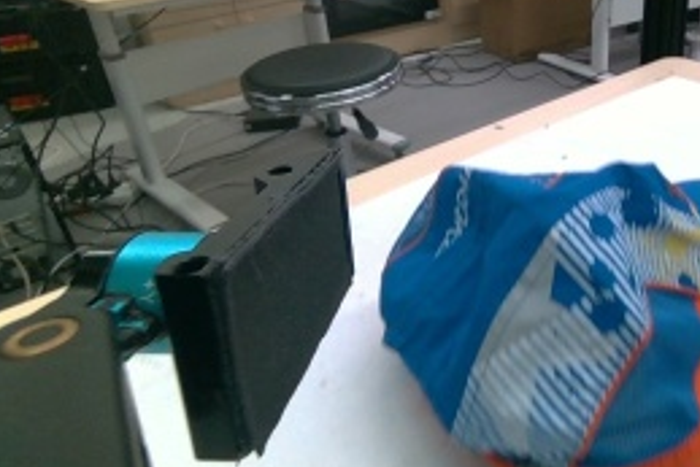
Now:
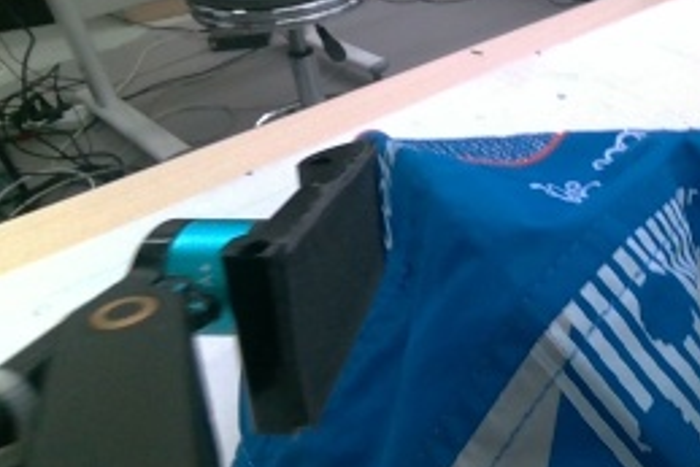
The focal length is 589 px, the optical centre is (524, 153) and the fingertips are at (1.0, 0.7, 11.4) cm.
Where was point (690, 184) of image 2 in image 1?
[625, 186]
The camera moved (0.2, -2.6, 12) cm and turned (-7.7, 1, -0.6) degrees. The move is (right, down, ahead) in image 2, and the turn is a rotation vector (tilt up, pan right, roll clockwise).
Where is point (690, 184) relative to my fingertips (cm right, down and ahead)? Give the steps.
Same point in image 1: (625, 186)
Lens distortion: small
Corrected for the turn = (625, 186) rotated by (7.7, -1, 0.6) degrees = (615, 108)
Shift in y = 108 - 184 = -76 px
Pixels from centre = 108 - 153 = -45 px
Depth = (focal length · move down - pixels from centre · move ahead) / shift = (589 · (-2.6) - (-45) · 12) / (-76) = (-1531.4 - (-540)) / (-76) = -991.4 / (-76) = 13.0 cm
Right of the camera = (x - centre x) · depth / focal length = (690 - 524) · 13.0 / 589 = 3.7 cm
Down from the camera = (y - centre y) · depth / focal length = (184 - 153) · 13.0 / 589 = 0.7 cm
From the fingertips = (right, down, depth) - fingertips = (3.7, 0.7, 13.0) - (1.0, 0.7, 11.4) = (2.7, 0.0, 1.6) cm
Is that point where the fingertips would close? no
